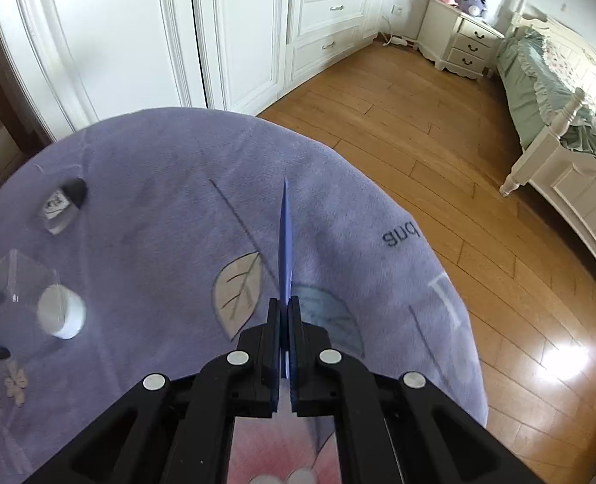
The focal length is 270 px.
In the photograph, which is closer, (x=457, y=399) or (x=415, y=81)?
(x=457, y=399)

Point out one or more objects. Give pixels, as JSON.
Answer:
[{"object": "tray", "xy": [25, 281]}, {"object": "flat blue card", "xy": [286, 238]}]

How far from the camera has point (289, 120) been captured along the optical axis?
1016 millimetres

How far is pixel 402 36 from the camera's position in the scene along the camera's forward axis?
1.645 meters

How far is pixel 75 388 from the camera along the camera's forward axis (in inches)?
4.16

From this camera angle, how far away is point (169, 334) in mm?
133

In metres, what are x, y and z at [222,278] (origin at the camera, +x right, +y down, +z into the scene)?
(-0.043, 0.021, 0.147)

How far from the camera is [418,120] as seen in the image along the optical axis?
1141mm

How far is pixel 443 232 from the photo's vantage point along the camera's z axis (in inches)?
32.75

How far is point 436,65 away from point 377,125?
1276mm

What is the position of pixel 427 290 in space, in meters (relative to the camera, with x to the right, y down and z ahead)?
(0.080, 0.030, 0.149)

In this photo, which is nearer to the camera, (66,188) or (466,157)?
(66,188)

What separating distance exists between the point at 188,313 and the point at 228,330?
0.026 meters

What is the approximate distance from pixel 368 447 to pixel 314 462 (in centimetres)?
9.6

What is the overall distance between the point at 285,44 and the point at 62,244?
3.302 ft

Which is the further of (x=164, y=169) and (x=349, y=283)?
(x=164, y=169)

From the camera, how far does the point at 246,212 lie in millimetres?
164

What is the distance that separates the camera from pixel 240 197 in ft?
0.551
